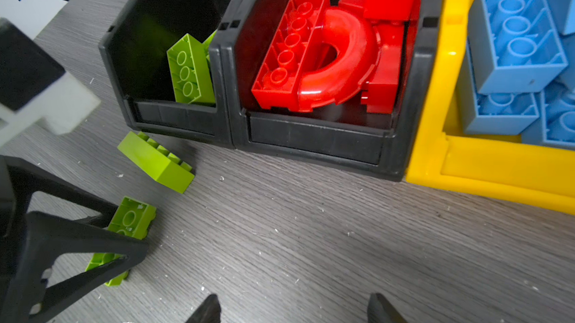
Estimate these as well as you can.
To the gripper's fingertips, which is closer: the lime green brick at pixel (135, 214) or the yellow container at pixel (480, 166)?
The yellow container
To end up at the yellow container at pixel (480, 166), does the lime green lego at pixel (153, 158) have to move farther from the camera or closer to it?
Closer
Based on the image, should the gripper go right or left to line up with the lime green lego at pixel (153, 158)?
Left
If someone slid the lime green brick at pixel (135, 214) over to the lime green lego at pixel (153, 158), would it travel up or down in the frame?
Up
